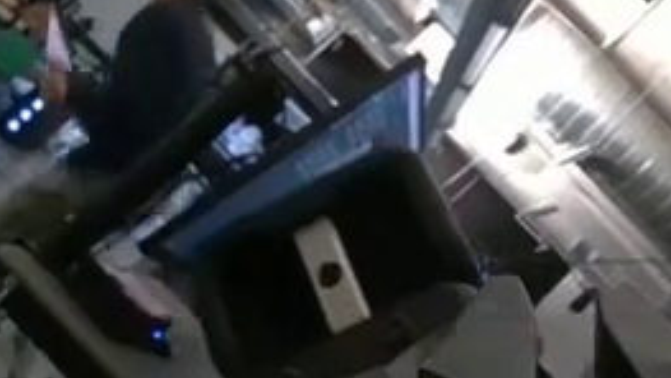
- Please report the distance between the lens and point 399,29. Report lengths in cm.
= 478.5
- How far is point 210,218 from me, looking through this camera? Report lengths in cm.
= 111.4
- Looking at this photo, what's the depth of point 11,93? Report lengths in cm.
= 519.2
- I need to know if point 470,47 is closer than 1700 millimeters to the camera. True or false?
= False.
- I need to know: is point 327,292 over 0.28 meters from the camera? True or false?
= False.
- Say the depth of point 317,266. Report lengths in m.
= 0.202
